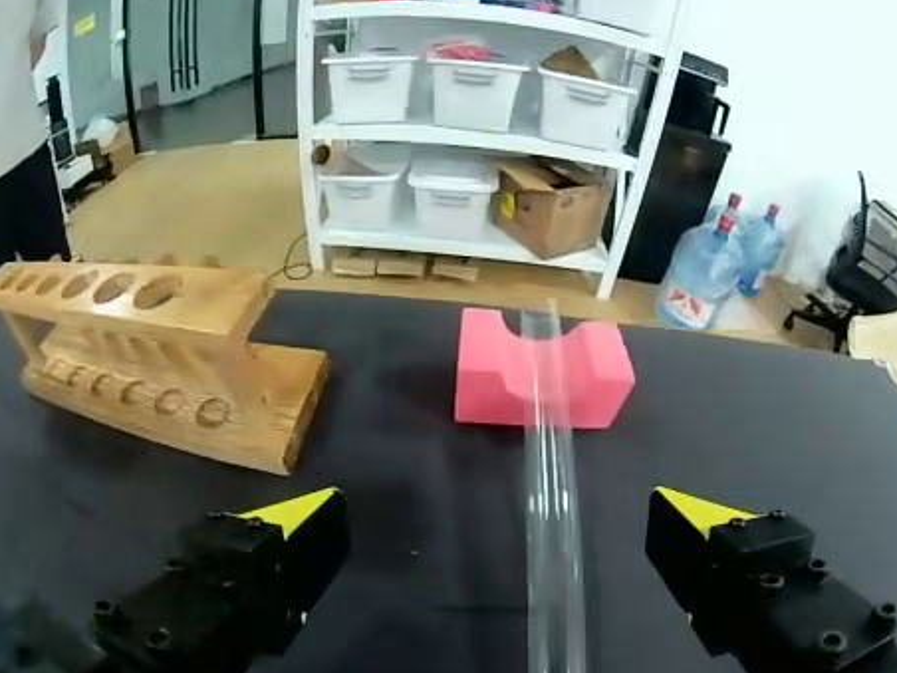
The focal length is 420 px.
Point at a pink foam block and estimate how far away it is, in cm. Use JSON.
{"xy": [495, 362], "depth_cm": 18.4}
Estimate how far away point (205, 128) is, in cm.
246.8
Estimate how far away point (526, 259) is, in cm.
148.3
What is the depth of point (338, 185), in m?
1.282
